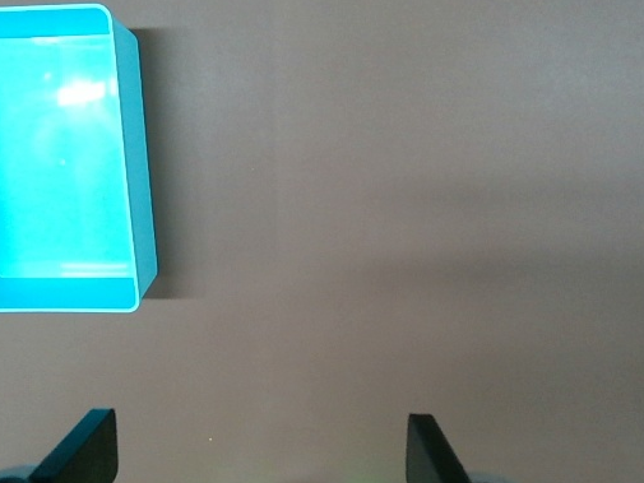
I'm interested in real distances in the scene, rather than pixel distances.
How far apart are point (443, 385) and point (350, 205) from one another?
28.1 cm

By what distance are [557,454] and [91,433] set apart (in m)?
0.745

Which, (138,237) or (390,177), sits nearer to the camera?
(138,237)

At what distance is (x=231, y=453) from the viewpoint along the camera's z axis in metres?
0.698

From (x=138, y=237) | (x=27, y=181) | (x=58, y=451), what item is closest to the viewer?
(x=58, y=451)

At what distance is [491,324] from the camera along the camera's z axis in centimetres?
66.1

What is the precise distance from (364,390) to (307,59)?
43.6 cm

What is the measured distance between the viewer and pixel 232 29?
57.3 cm

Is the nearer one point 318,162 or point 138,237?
point 138,237

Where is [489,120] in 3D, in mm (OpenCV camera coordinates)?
(198, -144, 602)

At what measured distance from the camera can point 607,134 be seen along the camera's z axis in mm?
609

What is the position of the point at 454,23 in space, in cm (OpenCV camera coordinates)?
(15.0, -24.9, 57.7)

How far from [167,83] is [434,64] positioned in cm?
31.5

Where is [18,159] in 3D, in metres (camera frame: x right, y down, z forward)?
(-0.383, -0.103, 0.601)

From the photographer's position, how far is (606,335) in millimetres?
667

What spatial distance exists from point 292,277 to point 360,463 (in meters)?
0.296

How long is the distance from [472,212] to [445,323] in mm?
150

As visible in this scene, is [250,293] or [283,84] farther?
[250,293]

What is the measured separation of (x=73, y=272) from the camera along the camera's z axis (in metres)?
0.635

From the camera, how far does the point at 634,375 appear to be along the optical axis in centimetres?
68.1

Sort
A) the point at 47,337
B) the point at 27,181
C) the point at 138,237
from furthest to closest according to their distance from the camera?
the point at 47,337
the point at 27,181
the point at 138,237

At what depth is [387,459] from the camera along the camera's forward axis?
0.705 meters

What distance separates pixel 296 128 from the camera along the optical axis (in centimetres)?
59.9
